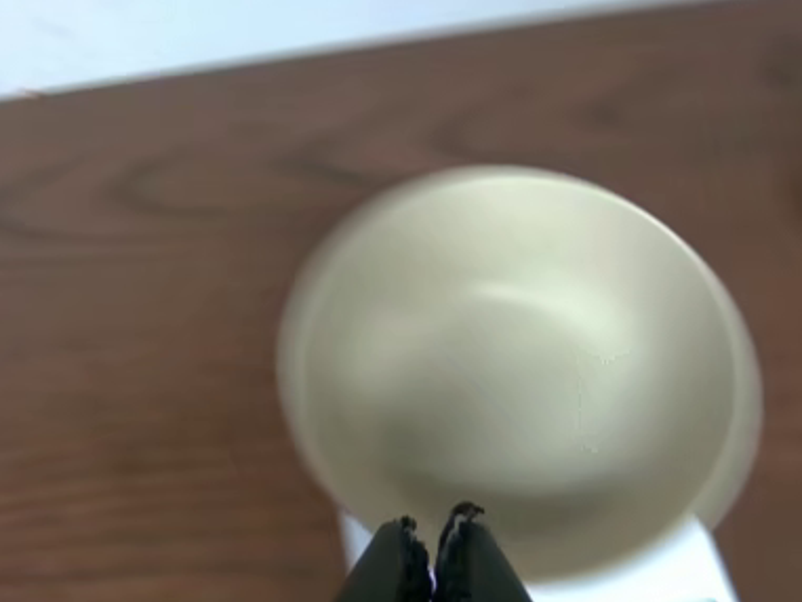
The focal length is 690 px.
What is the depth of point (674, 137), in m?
0.449
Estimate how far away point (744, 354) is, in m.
0.247
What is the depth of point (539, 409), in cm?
30.5
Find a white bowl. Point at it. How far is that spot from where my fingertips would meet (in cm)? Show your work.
Where the fingertips would meet: at (429, 563), depth ≈ 9.5 cm
White bowl: at (520, 375), depth ≈ 31.1 cm
Ahead = object depth - fingertip depth = 31.1 - 9.5 = 21.6 cm
Right of the fingertips ≈ 4.0 cm
Down from the fingertips ≈ -0.9 cm
Total distance = sqrt(ahead^2 + right^2 + down^2) = sqrt(21.6^2 + 4.0^2 + (-0.9)^2) = 22.0 cm
